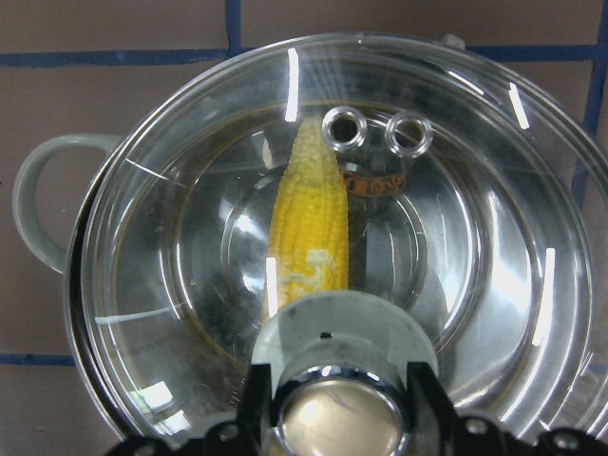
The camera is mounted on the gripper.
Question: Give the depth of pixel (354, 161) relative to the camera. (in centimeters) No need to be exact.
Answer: I'd say 24 centimetres.

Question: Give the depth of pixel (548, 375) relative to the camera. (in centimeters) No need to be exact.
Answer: I'd say 21 centimetres.

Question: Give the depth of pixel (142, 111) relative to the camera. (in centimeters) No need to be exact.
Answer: I'd say 31 centimetres.

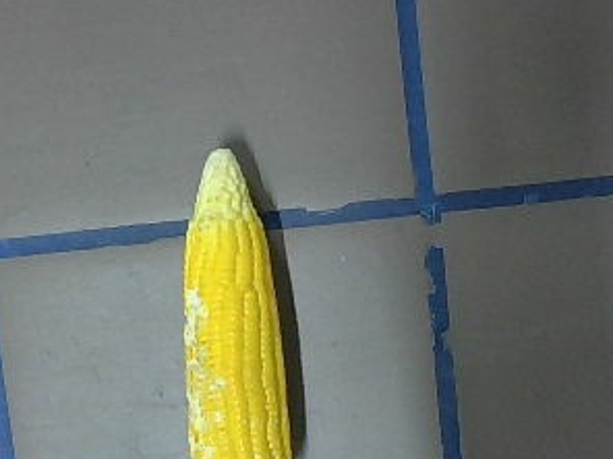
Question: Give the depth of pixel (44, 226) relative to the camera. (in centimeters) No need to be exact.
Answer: I'd say 50 centimetres.

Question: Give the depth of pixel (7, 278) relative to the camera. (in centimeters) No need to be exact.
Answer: I'd say 51 centimetres.

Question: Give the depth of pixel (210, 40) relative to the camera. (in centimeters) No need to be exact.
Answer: I'd say 49 centimetres.

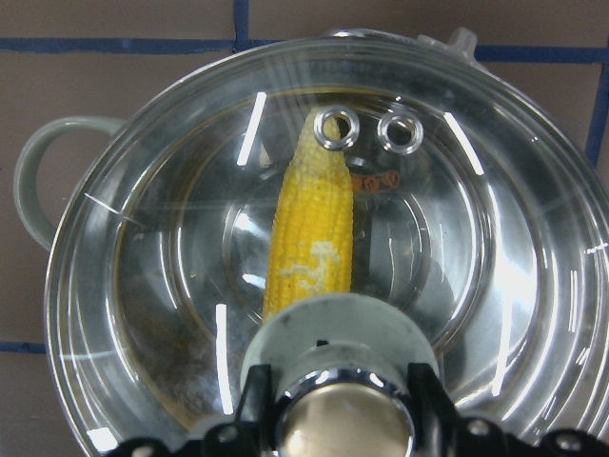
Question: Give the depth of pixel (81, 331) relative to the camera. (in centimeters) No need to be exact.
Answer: I'd say 20 centimetres.

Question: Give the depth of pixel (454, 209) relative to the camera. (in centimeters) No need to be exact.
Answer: I'd say 26 centimetres.

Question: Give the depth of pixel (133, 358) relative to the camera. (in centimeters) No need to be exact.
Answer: I'd say 22 centimetres.

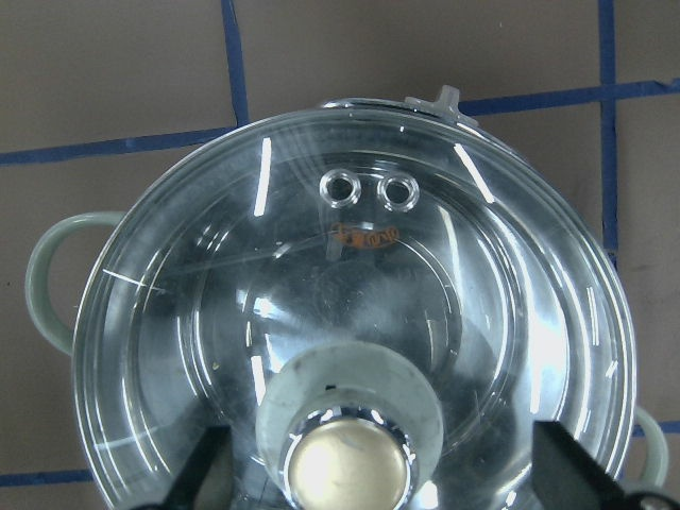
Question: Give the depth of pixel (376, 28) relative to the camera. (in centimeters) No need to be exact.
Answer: I'd say 32 centimetres.

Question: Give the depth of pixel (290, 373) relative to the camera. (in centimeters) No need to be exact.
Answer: I'd say 18 centimetres.

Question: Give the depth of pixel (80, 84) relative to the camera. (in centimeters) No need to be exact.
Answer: I'd say 33 centimetres.

